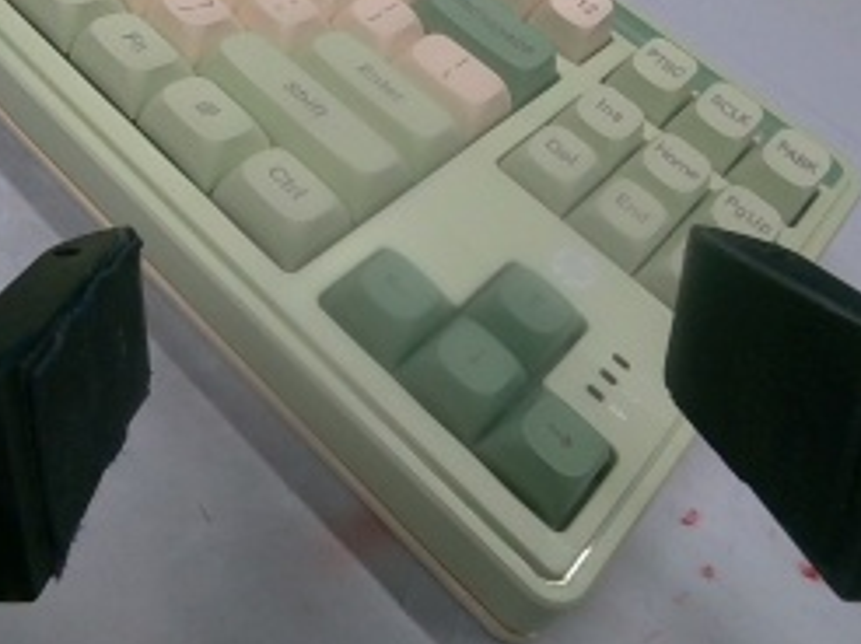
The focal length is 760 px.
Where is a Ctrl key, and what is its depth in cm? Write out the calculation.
Position in the image: (274, 197)
Edges: (242, 165), (323, 246)
Size in the image = sqrt((323 - 242)^2 + (246 - 165)^2) = 115 px
True size ≈ 2.2 cm
Distance from the camera = focal length * true size / size in the image = 760 * 2.2 / 115 = 14.5 cm
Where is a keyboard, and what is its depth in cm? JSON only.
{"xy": [414, 152], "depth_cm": 16.1}
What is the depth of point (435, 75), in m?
0.175
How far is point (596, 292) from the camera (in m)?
0.155
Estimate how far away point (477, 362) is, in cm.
13.2
